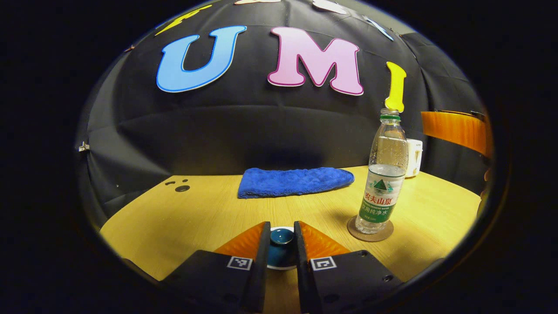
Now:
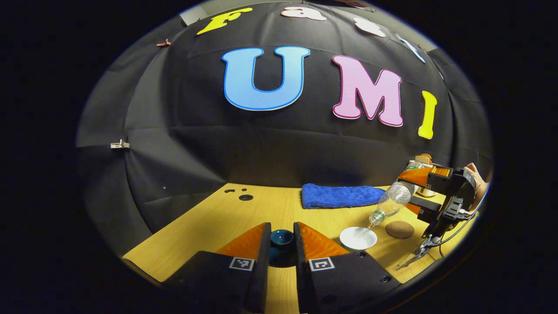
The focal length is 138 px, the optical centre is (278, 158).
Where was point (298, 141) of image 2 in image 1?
[229, 119]
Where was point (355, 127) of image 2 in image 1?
[299, 96]
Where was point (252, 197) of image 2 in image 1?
[189, 188]
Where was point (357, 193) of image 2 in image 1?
[312, 177]
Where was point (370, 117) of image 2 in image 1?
[318, 83]
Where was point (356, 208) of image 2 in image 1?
[307, 196]
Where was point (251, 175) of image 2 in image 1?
[193, 165]
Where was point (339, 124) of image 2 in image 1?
[278, 94]
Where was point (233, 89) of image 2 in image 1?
[164, 75]
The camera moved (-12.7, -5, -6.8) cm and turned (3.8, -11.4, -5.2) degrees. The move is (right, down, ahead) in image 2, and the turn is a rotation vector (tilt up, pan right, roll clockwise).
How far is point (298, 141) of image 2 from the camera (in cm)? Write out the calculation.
Same point in image 1: (229, 119)
Lens distortion: too large to triangulate
Depth ≈ 48.0 cm
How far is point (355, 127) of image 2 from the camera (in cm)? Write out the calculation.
Same point in image 1: (299, 96)
Lens distortion: too large to triangulate
Depth ≈ 44.1 cm
